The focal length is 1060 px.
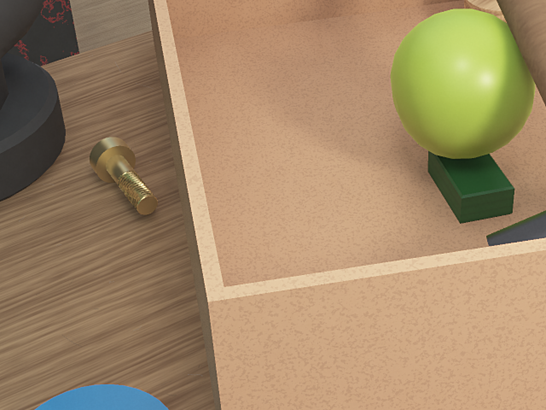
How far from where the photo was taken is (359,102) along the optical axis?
2.050 ft

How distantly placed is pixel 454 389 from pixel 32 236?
0.873 ft

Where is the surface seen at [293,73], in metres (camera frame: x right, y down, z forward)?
(0.013, -0.081, 0.656)

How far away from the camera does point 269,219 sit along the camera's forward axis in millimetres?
539

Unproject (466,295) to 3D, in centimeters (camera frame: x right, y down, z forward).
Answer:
(6.0, 2.8, 33.3)

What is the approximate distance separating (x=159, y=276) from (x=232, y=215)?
5.4 cm

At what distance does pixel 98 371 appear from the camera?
18.26 inches

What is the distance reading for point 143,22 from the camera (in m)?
2.28

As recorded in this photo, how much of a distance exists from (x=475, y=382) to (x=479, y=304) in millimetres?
35

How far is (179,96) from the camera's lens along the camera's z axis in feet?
1.35

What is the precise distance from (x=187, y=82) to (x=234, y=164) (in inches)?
3.81

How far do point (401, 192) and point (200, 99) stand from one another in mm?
151

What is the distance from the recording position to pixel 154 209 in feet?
1.78

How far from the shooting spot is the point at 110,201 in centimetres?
56.5

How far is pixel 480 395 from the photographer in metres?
0.36

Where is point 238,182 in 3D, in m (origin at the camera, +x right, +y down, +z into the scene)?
(-0.018, -0.012, 0.567)

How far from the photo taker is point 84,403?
0.42 meters
